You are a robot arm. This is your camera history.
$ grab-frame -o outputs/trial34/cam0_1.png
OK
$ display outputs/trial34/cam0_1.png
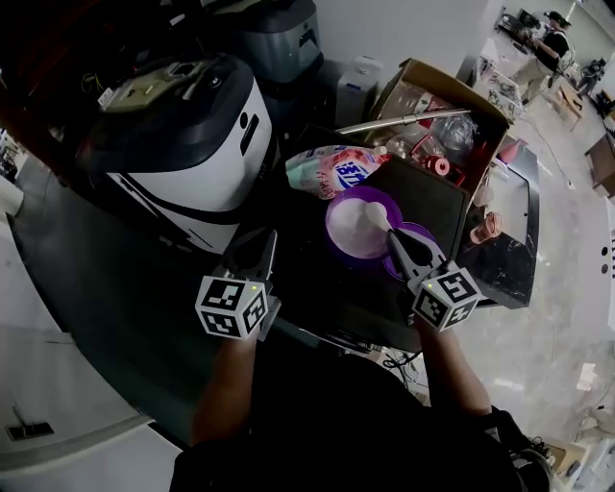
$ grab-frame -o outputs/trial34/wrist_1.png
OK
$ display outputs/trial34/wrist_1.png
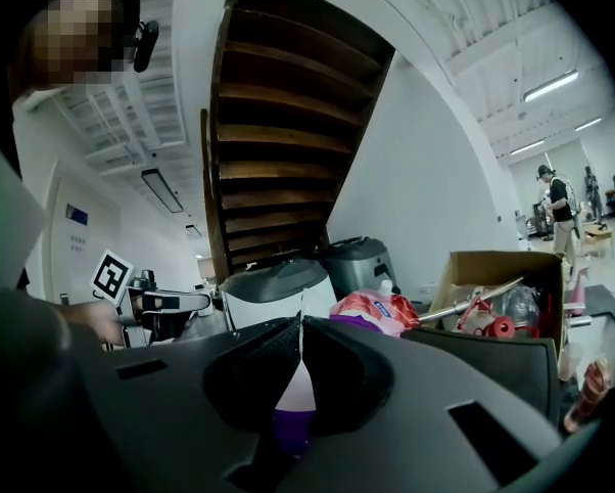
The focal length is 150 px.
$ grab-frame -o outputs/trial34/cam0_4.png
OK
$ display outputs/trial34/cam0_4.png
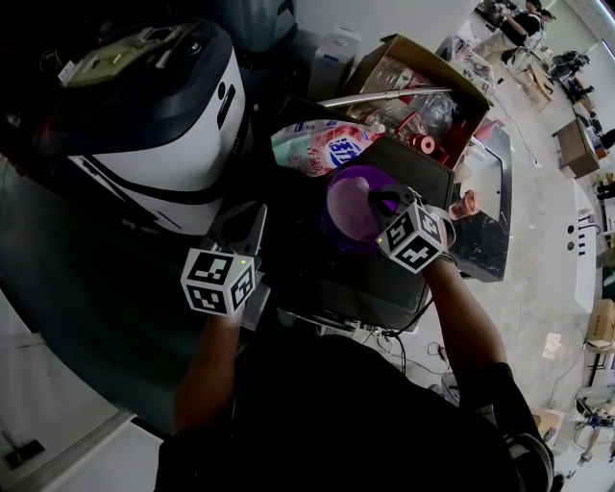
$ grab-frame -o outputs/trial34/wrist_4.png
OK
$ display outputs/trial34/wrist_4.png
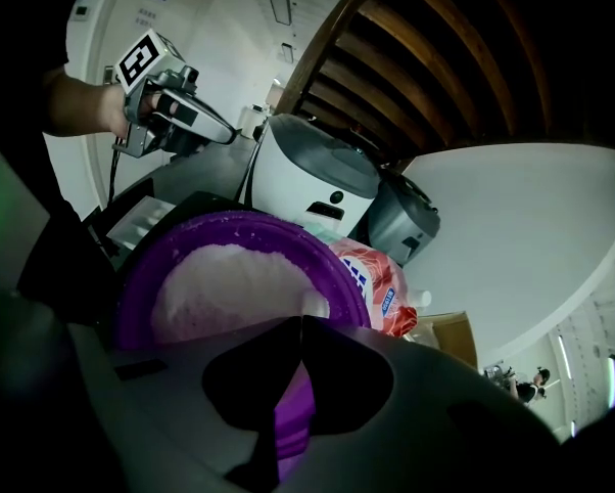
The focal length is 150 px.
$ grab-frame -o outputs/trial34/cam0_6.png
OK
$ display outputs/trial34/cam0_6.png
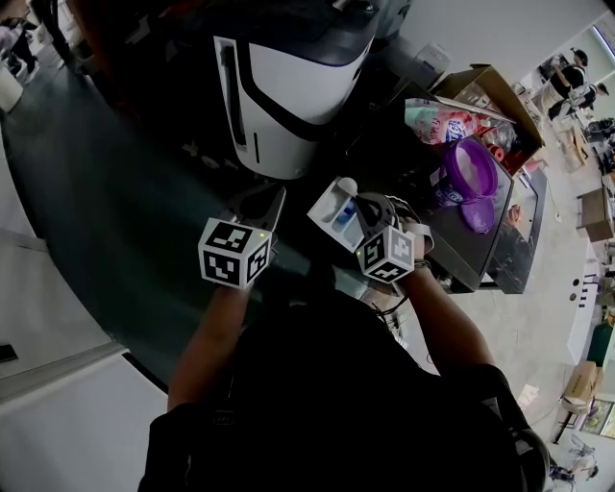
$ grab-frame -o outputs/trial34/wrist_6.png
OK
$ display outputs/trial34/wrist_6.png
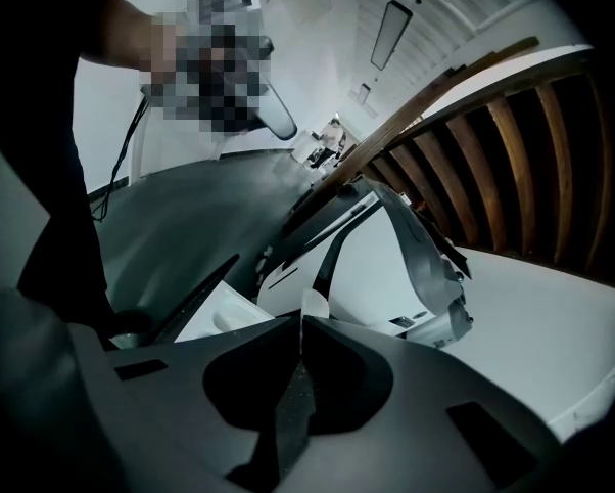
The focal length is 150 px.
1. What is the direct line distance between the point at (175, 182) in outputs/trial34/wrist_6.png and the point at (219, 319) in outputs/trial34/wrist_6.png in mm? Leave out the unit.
1535
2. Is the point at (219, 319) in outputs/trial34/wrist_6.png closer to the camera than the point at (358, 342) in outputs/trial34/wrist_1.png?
No
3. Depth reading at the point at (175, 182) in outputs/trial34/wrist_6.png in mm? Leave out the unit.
1058
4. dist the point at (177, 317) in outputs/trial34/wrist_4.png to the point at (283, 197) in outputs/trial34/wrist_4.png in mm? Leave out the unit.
481
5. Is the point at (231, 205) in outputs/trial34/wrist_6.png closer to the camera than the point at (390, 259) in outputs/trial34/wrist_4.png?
No
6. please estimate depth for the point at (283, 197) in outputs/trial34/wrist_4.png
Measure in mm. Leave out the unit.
515
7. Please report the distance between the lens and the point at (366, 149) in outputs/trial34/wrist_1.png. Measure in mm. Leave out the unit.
1219
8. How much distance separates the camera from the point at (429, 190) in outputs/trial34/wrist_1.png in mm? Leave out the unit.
913
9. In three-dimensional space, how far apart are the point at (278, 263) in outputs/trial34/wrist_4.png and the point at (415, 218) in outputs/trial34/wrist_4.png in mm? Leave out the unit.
904
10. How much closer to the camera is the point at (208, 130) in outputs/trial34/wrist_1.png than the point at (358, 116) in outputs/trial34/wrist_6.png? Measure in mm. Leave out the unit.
2217
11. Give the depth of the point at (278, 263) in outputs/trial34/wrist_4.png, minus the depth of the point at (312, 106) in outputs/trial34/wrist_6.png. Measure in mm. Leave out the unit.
-2253
